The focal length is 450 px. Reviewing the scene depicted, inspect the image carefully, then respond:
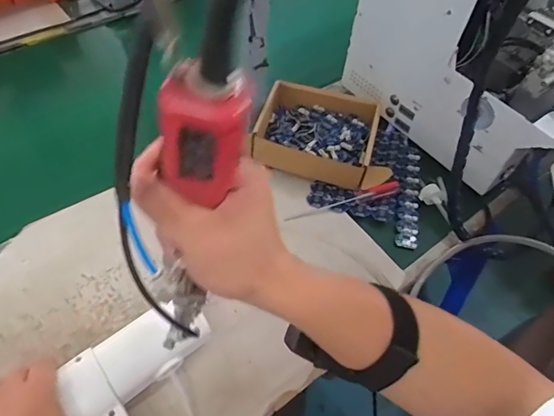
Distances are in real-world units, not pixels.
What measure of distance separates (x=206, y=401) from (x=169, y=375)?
4.9 centimetres

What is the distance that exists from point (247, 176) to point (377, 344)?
0.493 ft

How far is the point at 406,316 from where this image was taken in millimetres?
326

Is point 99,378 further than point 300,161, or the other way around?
point 300,161

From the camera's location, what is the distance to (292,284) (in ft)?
0.97

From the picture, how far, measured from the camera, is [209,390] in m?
0.47

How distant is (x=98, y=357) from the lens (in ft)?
1.41

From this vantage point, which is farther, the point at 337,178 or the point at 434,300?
the point at 434,300

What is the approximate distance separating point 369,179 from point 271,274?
40.5cm

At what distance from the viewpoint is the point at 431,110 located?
0.63 m

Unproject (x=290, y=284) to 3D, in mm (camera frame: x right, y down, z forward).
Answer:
(9, 51, 296)

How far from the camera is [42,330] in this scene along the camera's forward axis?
19.62 inches

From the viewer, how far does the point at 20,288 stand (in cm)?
52.3

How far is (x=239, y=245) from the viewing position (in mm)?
263

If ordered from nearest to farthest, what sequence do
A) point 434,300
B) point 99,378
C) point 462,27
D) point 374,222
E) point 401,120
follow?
point 99,378, point 462,27, point 374,222, point 401,120, point 434,300

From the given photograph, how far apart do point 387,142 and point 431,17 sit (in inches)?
7.48

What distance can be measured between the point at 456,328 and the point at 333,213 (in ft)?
0.95

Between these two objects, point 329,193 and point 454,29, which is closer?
point 454,29

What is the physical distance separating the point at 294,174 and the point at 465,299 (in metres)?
0.82

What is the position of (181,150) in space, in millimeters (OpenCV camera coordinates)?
(-46, -28, 217)

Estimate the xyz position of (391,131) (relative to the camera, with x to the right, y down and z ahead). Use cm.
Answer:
(17.9, -12.1, 70.1)

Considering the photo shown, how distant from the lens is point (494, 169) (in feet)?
1.97

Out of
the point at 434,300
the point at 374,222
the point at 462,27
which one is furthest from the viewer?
the point at 434,300
